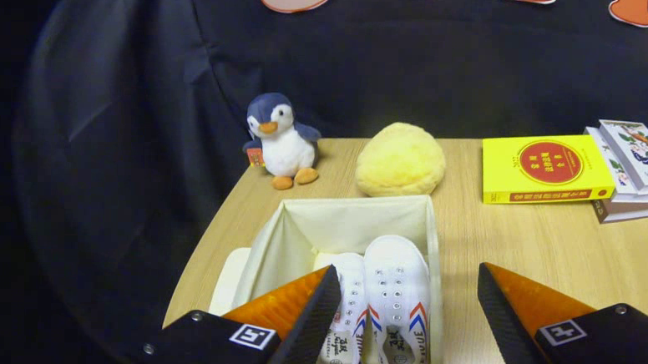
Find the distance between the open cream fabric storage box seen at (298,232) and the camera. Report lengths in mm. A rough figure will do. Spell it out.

Three hundred eighty-six millimetres.

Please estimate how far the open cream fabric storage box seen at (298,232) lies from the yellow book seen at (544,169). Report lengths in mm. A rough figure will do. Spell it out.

Four hundred forty-nine millimetres.

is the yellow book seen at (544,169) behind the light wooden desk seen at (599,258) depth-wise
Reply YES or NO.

YES.

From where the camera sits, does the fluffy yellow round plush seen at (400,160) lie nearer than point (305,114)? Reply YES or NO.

YES.

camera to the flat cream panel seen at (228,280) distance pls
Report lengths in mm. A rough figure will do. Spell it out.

Four hundred forty-nine millimetres.

